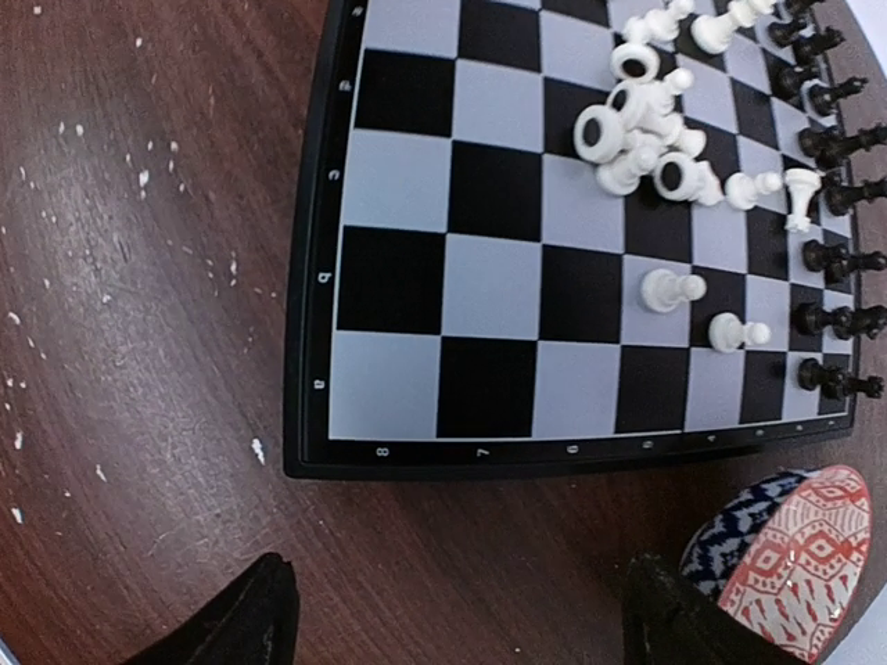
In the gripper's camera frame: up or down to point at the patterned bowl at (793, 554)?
Down.
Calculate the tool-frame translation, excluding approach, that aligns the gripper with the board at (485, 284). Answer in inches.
Right by 0.4 in / up by 1.6 in.
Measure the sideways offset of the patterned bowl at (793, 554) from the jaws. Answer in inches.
Right by 4.5 in.
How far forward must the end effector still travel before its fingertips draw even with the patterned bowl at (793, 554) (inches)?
0.6 in.
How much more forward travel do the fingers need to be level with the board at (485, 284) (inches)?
3.0 in.
